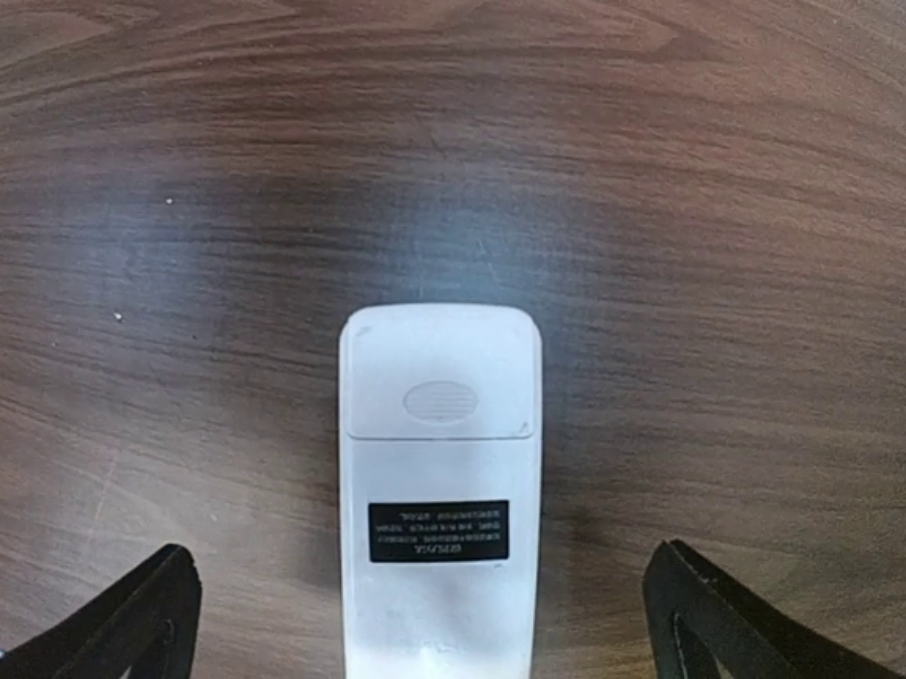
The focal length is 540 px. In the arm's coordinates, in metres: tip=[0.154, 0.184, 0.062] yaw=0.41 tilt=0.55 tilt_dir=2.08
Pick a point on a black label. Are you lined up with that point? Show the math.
Black label: pixel (467, 530)
Going straight down, the gripper lands at: (433, 527)
Offset right in the picture ≈ 0.008 m
Offset up in the picture ≈ -0.001 m
Picture right, in the arm's axes = (cos(yaw), sin(yaw)) = (cos(0.41), sin(0.41)) = (0.917, 0.399)
Picture up, in the arm's axes = (-sin(yaw), cos(yaw)) = (-0.399, 0.917)
Move = offset right × picture right + offset up × picture up = 0.008 × (0.917, 0.399) + (-0.001) × (-0.399, 0.917) = (0.008, 0.002) m
Goal = tip + move = (0.154, 0.184) + (0.008, 0.002) = (0.162, 0.186) m
Distance to move = √(0.008² + 0.002²) = 0.008 m
Lined up (within 0.02 m)? 0.008 < 0.02, so yes
